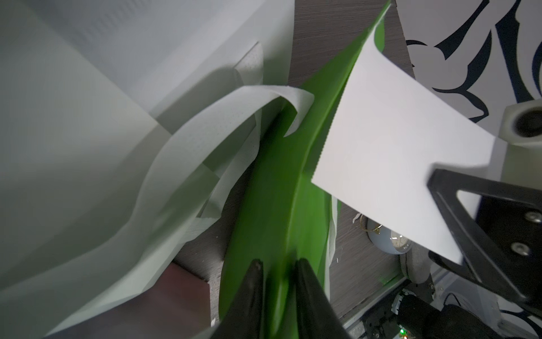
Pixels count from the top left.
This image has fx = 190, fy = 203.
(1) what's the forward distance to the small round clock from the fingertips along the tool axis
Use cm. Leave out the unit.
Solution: 19.5
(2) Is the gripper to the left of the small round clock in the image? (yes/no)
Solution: yes
